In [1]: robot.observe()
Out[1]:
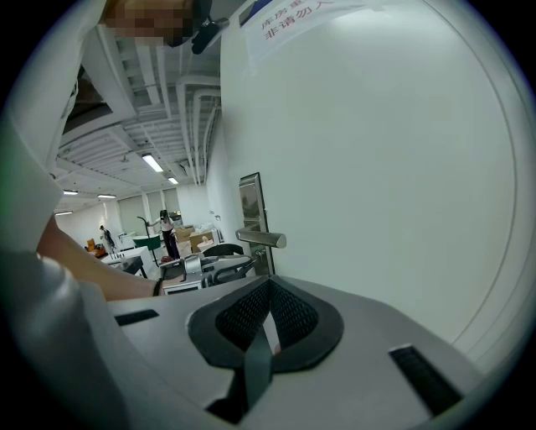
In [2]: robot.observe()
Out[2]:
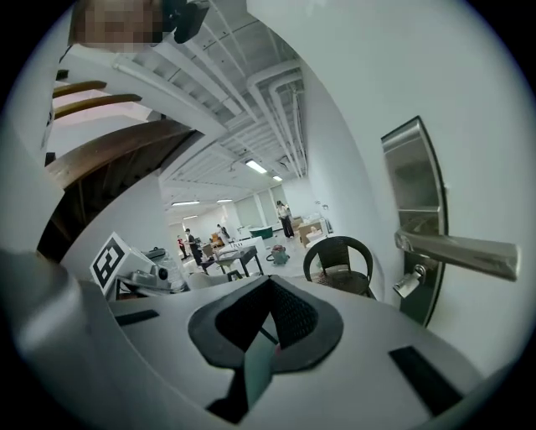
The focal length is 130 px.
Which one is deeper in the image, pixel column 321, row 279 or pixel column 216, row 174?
pixel column 216, row 174
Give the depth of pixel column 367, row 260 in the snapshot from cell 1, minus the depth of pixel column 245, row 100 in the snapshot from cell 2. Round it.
-1.14 metres
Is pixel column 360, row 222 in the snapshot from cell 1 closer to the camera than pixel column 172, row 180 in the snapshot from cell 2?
yes
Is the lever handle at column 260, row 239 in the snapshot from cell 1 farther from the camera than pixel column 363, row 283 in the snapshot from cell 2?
no
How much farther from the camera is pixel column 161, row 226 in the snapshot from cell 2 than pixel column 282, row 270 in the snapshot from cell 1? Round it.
1.57 metres
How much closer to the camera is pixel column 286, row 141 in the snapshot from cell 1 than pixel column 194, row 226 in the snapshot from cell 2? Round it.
4.11 metres
